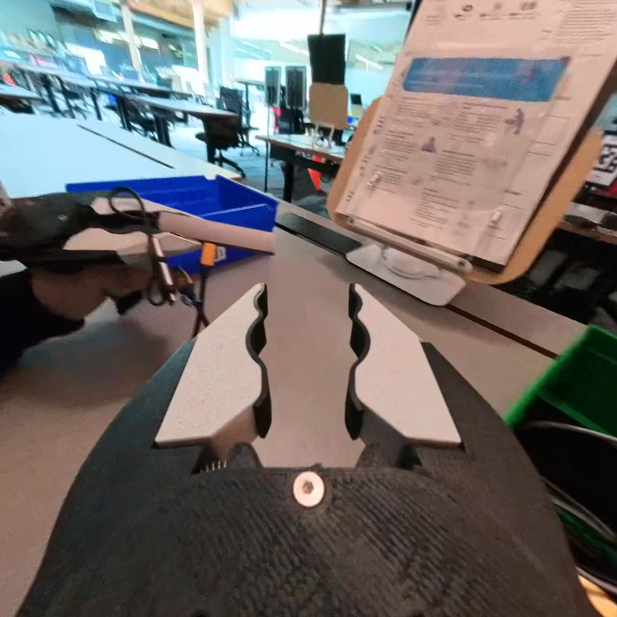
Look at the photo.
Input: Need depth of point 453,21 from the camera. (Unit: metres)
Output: 0.405 metres.
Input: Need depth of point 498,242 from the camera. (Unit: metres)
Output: 0.375 metres.
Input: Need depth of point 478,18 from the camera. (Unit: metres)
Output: 0.391 metres.
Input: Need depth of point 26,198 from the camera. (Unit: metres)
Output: 0.544 metres.
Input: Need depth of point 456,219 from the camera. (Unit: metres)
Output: 0.398 metres.
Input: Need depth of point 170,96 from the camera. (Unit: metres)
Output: 3.561 metres.
